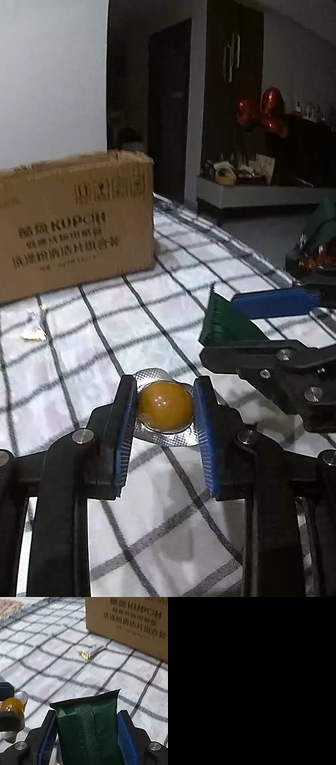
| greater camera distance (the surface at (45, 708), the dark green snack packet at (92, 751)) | The surface at (45, 708). |
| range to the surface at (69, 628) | 40.4 cm. |
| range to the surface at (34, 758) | 7.5 cm. |
